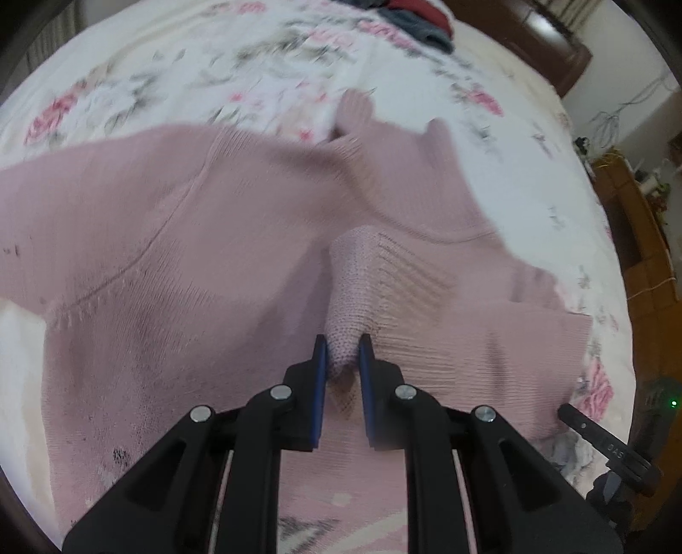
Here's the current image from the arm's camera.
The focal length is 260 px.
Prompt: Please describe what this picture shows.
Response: A black gripper is pinching a fold of a pink knitted garment spread over white fabric with a floral pattern, while part of another black device is visible at the right.

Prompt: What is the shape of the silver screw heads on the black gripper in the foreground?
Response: Round

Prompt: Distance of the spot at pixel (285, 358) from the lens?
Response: 13.7 centimeters

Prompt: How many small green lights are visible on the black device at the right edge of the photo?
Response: There is one small green light.

